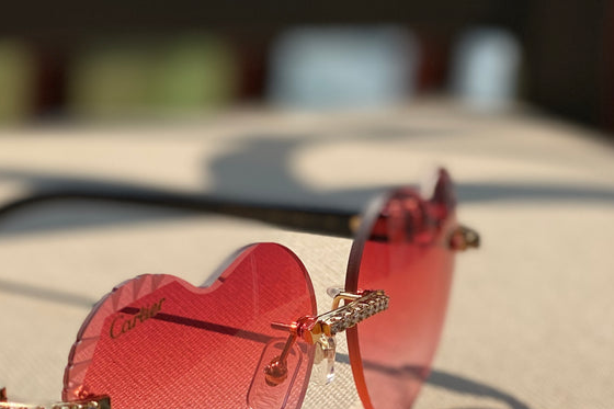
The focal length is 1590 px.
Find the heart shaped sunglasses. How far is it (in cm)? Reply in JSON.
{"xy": [167, 359], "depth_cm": 28.9}
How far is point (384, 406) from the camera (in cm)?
34.0
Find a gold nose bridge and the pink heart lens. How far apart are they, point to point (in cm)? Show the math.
Gold nose bridge: pixel (327, 329), depth ≈ 30.6 cm
Pink heart lens: pixel (191, 392), depth ≈ 29.5 cm
Gap in the image plane ≈ 2.9 cm
Depth gap = 30.6 - 29.5 = 1.1 cm
Total distance = sqrt(gap in the image plane^2 + depth gap^2) = sqrt(2.9^2 + 1.1^2) = 3.1 cm
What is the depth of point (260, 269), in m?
0.300
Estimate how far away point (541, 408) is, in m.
0.369
